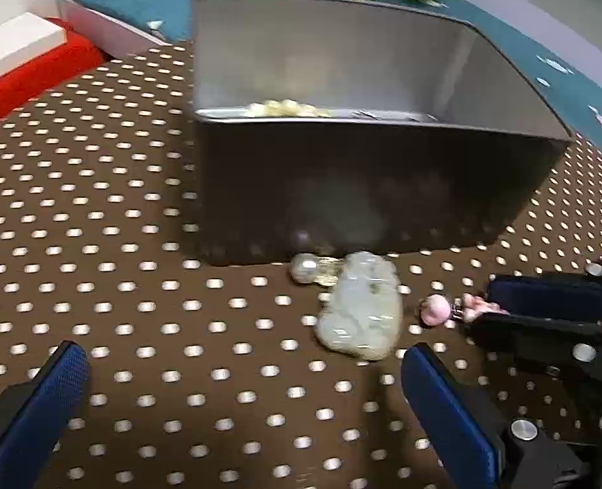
The photo places the pink bead seen at (433, 308) at a depth of 15cm.
From the viewpoint of this photo, the pale green jade pendant seen at (360, 312) is 14cm away.
The 3D distance between the grey metal box seen at (372, 180) and the blue bed seen at (561, 69) comes to 147cm.
Along the camera's viewing axis, the round table seen at (129, 270) is 14cm out.
